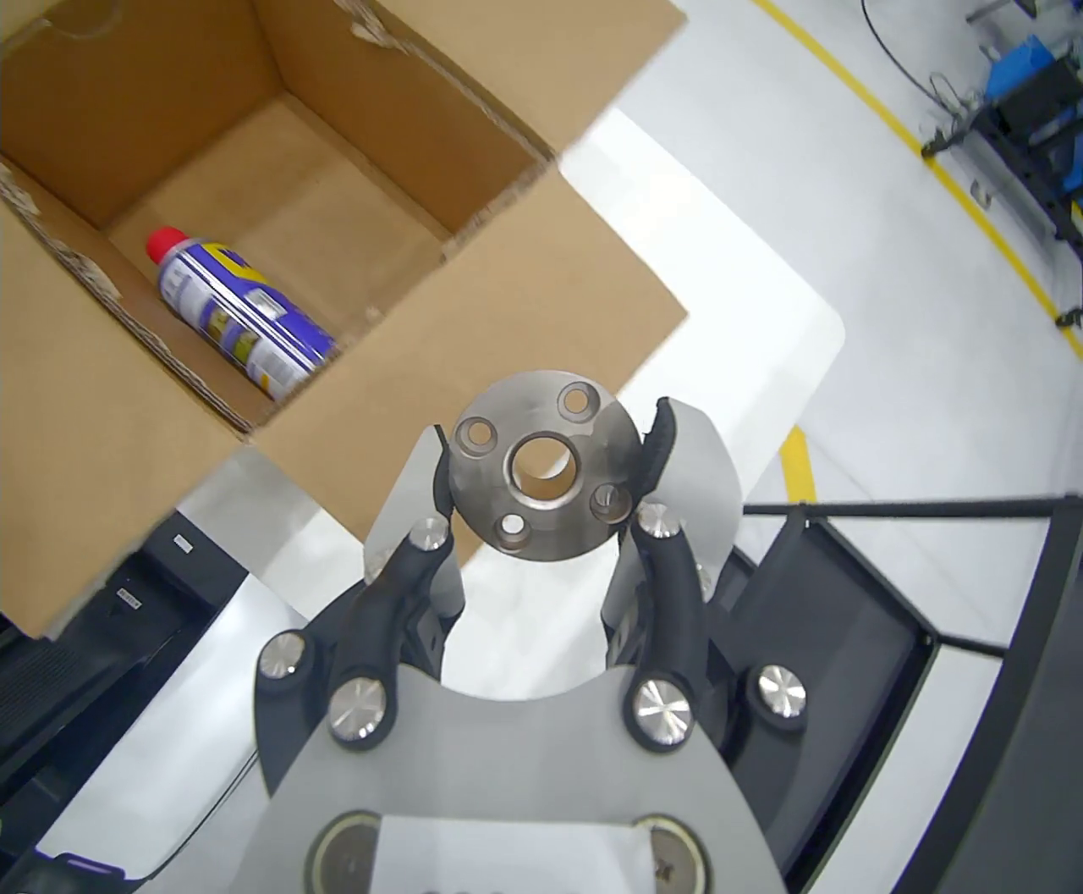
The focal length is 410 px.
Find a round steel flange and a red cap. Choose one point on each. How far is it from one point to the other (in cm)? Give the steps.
Round steel flange: at (554, 510), depth ≈ 10.9 cm
Red cap: at (167, 237), depth ≈ 29.4 cm
Offset across the image ≈ 33.1 cm
Depth offset = 29.4 - 10.9 = 18.5 cm
Distance = √(offset across the image² + depth offset²) = √(33.1² + 18.5²) = 37.9 cm
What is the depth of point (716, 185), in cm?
128.3
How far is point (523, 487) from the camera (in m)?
0.116
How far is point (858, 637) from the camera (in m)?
0.650
